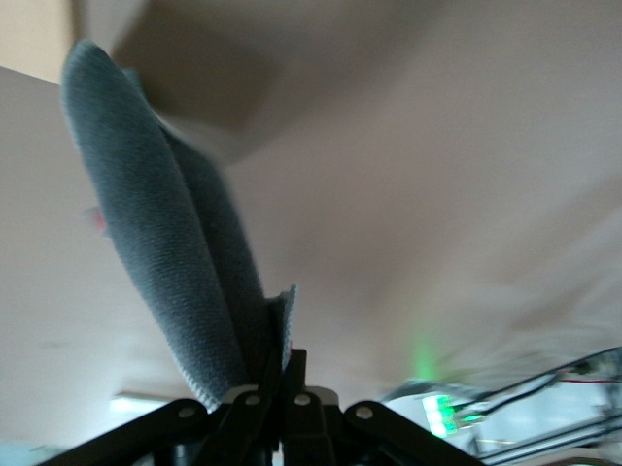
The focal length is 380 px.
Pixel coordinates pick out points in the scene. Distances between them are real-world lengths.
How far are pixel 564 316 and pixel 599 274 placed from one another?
0.110 m

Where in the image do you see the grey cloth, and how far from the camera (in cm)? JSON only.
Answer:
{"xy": [164, 243], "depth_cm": 16.3}

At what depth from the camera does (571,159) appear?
35.2 centimetres

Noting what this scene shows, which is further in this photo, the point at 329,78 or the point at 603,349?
the point at 603,349

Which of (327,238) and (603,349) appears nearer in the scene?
(327,238)

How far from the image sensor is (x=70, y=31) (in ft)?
0.830

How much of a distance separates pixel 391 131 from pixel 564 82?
13.9 centimetres

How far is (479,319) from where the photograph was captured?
0.573m

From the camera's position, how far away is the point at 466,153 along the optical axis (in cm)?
34.6

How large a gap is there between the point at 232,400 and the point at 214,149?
0.261m

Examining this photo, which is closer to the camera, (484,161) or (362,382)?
(484,161)

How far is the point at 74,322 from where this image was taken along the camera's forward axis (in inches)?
21.90

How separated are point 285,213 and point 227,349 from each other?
26.1 cm

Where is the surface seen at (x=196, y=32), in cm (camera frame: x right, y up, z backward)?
(-8.3, 14.3, -26.5)

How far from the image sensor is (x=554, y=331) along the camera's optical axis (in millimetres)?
605

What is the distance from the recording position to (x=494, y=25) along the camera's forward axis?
0.265m

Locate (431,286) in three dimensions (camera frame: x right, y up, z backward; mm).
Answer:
(159, -70, -503)

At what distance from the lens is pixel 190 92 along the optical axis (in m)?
0.297
